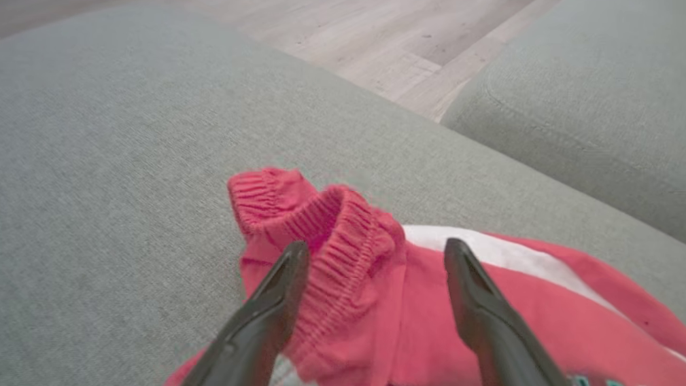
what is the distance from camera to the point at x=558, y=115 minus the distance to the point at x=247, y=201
Around 19.6 centimetres

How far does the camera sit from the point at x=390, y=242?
Around 13.0 centimetres

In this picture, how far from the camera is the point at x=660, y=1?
Around 51.4 centimetres

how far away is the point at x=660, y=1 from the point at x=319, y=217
Around 73.2 centimetres

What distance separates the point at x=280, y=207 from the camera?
Around 15.1 centimetres

